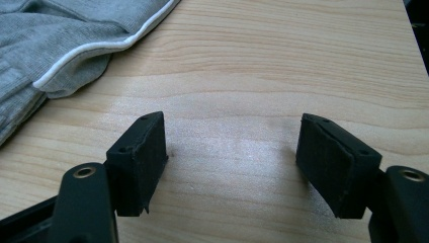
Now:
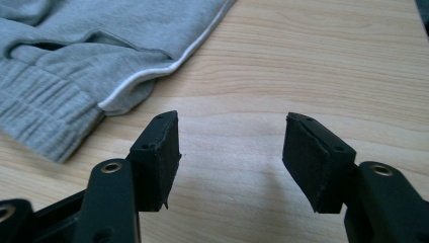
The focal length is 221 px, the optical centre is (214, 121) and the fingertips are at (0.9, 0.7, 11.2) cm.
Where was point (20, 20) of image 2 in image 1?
out of view
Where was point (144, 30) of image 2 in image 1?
[97, 1]
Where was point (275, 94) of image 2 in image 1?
[246, 71]
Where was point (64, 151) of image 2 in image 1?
out of view
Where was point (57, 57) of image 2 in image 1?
out of view
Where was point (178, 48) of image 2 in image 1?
[135, 19]
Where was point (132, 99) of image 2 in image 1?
[77, 78]
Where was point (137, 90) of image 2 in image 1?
[84, 68]
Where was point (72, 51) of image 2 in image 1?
[4, 22]
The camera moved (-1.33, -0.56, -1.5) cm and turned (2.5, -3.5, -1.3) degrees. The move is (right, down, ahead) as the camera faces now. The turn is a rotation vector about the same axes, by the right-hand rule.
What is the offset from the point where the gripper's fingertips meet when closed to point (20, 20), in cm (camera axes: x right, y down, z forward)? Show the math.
Same point in image 1: out of view, so can't triangulate
Depth ~ 18.2 cm
Right of the camera = (x - centre x) * depth / focal length = (20 - 214) * 18.2 / 221 = -16.0 cm
Down from the camera = (y - centre y) * depth / focal length = (20 - 121) * 18.2 / 221 = -8.3 cm
From the fingertips = (right, down, depth) - fingertips = (-16.0, -8.3, 18.2) - (0.9, 0.7, 11.2) = (-16.9, -9.0, 7.0) cm
Between the fingers? no
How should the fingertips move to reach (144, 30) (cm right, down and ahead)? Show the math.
Same point in image 1: (97, 1)
Lens distortion: small
With the camera's turn undone = (97, 1) rotated by (-2.5, 3.5, 1.3) degrees = (119, 14)
Disparity in x = 119 - 144 = -25 px
Pixels from centre = 119 - 214 = -95 px
Depth = (focal length * move right - pixels from centre * move ahead) / disparity = (221 * (-1.33) - (-95) * (-1.5)) / (-25) = (-293.93 - 142.5) / (-25) = -436.43 / (-25) = 17.5 cm
Right of the camera = (x - centre x) * depth / focal length = (144 - 214) * 17.5 / 221 = -5.5 cm
Down from the camera = (y - centre y) * depth / focal length = (30 - 121) * 17.5 / 221 = -7.2 cm
From the fingertips = (right, down, depth) - fingertips = (-5.5, -7.2, 17.5) - (0.9, 0.7, 11.2) = (-6.4, -7.9, 6.3) cm
Between the fingers? no
